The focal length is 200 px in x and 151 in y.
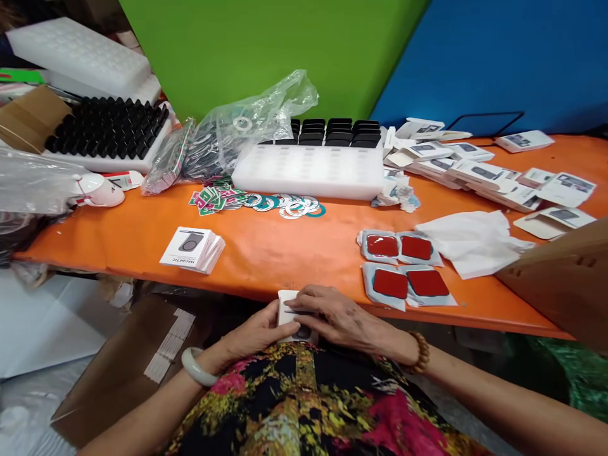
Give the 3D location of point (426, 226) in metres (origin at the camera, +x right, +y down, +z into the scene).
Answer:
(0.234, -0.003, 0.477)

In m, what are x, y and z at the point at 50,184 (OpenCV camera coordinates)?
(-0.519, -0.121, 0.296)

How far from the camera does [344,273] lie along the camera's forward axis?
1.376ft

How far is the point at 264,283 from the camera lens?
0.382 meters

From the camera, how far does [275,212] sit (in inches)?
18.91

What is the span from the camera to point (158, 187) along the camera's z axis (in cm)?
44.9

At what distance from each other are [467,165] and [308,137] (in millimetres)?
364

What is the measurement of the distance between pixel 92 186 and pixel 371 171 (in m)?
0.648

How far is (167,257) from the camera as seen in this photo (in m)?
0.288

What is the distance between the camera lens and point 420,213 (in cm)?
53.4

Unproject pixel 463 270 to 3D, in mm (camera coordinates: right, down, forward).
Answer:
(280, 103, 453)

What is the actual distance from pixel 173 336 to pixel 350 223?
97.7 centimetres

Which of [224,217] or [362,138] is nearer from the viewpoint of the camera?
[224,217]

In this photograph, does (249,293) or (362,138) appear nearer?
(249,293)

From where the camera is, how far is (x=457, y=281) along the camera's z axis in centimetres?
44.9

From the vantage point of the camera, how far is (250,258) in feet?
1.340

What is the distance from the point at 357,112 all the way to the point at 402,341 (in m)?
0.642

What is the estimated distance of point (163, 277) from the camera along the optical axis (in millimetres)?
363

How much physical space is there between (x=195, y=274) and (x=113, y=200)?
1.169 feet

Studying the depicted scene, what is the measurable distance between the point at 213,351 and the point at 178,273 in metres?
0.208

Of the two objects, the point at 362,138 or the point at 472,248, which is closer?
the point at 472,248
